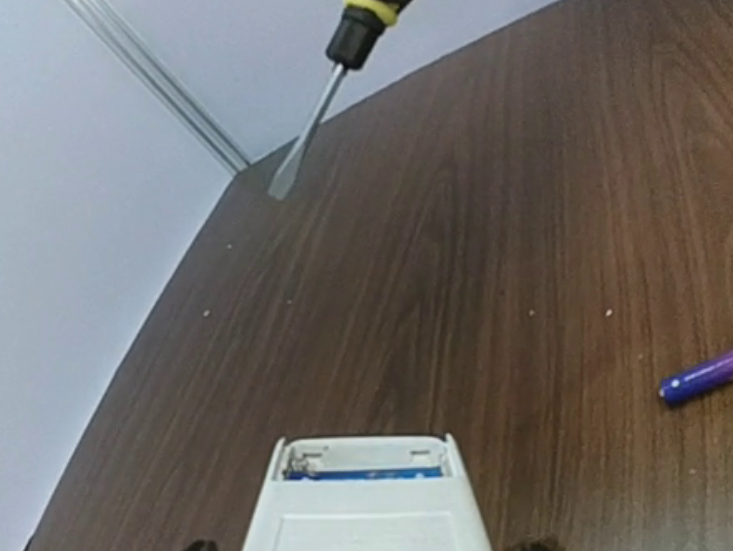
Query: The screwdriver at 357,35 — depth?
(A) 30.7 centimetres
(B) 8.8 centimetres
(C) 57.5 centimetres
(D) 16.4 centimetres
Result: D
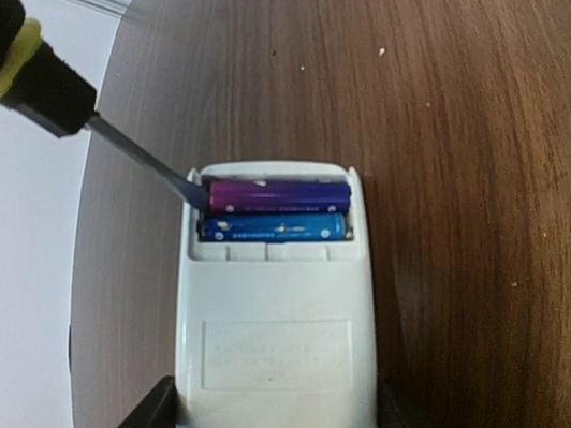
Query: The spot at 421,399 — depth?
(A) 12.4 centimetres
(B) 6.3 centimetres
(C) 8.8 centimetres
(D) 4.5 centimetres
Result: C
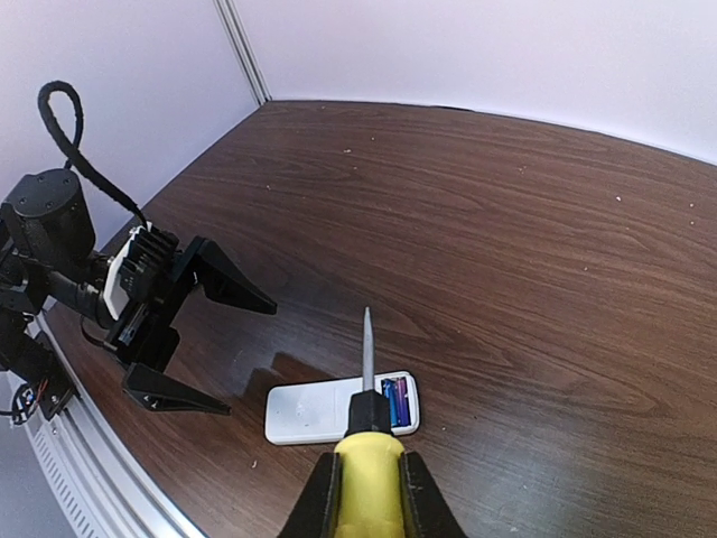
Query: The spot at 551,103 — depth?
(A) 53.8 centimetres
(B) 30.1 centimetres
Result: A
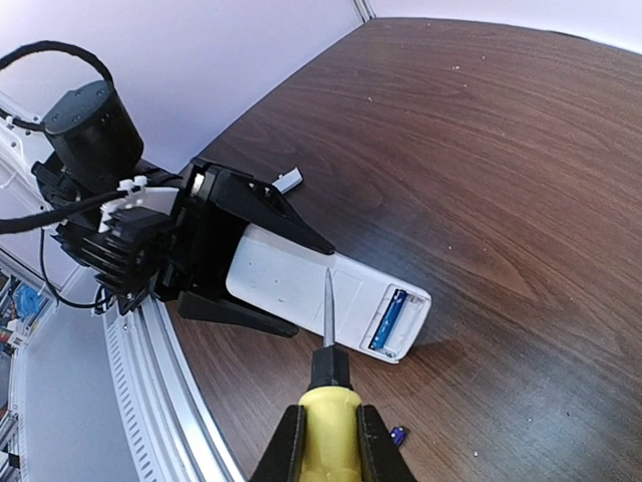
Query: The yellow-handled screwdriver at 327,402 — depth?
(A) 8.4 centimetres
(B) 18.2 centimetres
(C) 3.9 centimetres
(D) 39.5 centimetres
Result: A
